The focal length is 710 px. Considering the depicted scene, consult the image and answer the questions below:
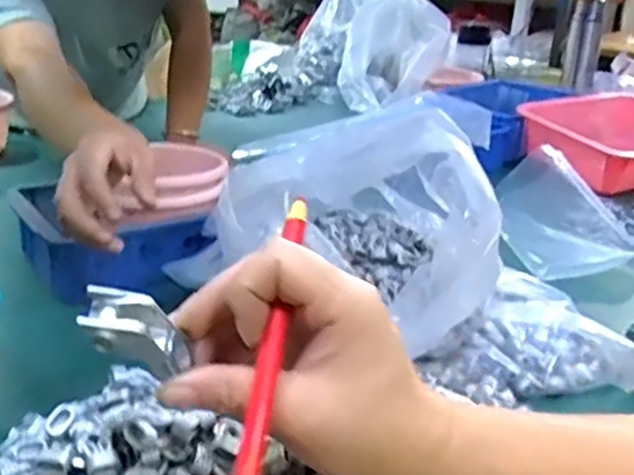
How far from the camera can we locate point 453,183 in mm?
515

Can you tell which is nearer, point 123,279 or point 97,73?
point 123,279

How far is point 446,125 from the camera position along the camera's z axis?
53.1 cm

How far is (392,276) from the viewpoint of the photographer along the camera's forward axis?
62.2 cm

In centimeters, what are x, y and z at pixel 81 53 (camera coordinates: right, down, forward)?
(-33.1, -25.9, 99.2)

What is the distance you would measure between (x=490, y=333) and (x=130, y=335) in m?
0.418

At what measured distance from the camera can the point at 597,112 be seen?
123.4cm

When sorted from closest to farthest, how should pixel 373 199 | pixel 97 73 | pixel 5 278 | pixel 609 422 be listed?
pixel 609 422 → pixel 373 199 → pixel 5 278 → pixel 97 73

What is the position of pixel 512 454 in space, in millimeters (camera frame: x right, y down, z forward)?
(76, 84, 280)

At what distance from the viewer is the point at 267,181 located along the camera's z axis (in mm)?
542

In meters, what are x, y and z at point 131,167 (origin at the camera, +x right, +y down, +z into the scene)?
(-0.138, -0.052, 0.527)

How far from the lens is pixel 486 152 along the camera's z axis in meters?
1.099

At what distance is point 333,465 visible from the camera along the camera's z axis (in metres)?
0.271

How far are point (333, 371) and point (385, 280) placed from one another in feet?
1.157

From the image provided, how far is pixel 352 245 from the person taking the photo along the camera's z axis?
657 mm

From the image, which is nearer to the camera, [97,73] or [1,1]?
[1,1]

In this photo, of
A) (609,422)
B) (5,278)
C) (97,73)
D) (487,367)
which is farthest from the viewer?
(97,73)

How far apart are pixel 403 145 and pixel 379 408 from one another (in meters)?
0.293

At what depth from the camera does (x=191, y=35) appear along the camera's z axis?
1.063m

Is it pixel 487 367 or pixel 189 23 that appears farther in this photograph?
pixel 189 23

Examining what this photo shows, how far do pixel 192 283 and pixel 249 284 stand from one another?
1.347 feet

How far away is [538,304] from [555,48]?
228.6 centimetres

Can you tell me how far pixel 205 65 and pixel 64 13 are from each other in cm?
21.0
